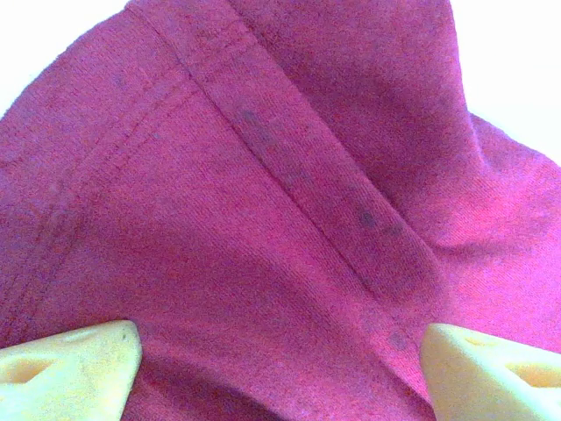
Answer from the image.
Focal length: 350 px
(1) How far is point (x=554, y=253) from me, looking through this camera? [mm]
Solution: 144 mm.
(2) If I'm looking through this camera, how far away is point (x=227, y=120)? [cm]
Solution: 10.0 cm.
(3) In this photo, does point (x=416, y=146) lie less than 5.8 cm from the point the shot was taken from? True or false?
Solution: False.
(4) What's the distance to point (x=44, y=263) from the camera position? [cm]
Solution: 8.7 cm.
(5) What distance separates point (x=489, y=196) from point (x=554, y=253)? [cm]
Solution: 4.6 cm.
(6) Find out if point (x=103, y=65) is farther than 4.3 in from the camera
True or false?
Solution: False.
